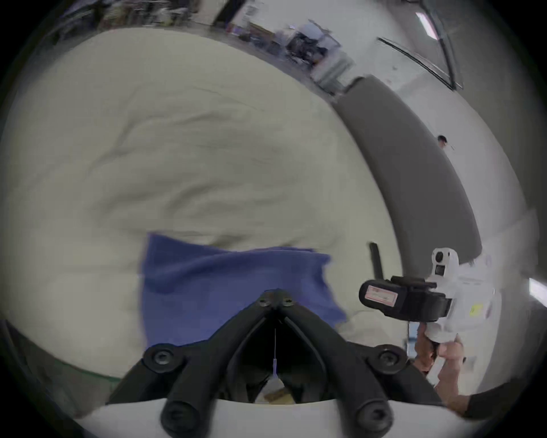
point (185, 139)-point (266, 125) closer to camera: point (185, 139)
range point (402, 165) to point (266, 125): 844 mm
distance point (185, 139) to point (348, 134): 1105 mm
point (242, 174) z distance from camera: 283 mm
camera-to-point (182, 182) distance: 212 mm
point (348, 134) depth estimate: 971 mm
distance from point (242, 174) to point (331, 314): 324 mm
